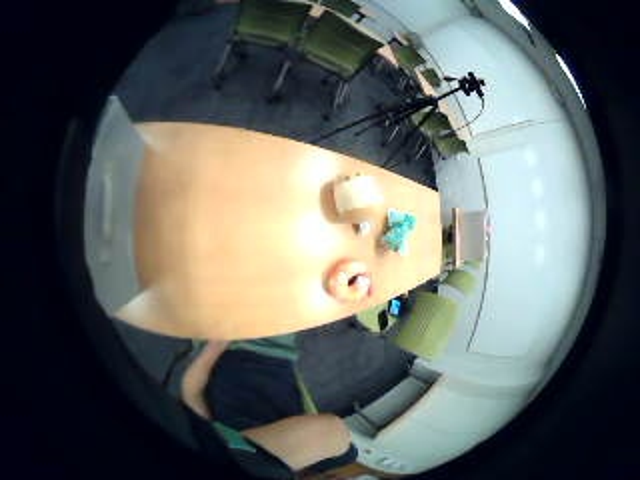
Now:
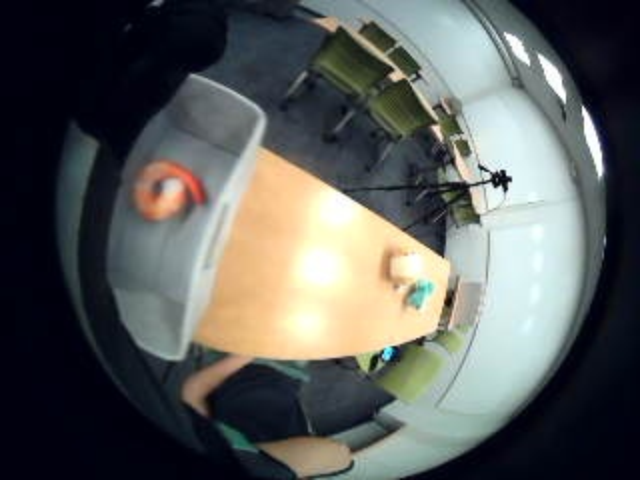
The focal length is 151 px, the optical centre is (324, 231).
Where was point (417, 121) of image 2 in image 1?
[361, 50]
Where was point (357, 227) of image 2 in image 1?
[268, 158]
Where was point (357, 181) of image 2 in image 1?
[315, 131]
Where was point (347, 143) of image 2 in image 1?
[295, 98]
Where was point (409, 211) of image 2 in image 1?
[385, 151]
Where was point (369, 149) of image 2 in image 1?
[323, 98]
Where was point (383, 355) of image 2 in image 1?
[391, 309]
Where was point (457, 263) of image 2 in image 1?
[453, 197]
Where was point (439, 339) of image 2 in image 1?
[450, 280]
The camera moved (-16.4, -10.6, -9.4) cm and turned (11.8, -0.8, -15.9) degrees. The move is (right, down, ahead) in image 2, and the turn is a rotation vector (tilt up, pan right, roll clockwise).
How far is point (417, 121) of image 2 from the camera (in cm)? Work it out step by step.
In image 1: (361, 50)
Lens distortion: too large to triangulate
Estimated depth ≈ 84.8 cm
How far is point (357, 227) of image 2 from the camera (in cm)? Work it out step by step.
In image 1: (268, 158)
Lens distortion: too large to triangulate
Estimated depth ≈ 41.0 cm
